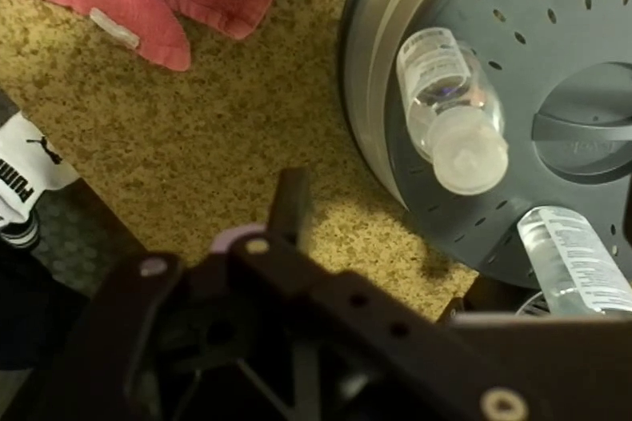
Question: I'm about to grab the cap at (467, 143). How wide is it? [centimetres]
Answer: Probably around 2.4 cm.

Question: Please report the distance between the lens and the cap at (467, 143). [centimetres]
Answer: The camera is 18.6 cm from the cap at (467, 143).

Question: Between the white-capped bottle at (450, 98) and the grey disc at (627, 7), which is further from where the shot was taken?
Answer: I think the grey disc.

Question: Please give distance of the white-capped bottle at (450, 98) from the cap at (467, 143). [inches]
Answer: It comes to 0.9 in.

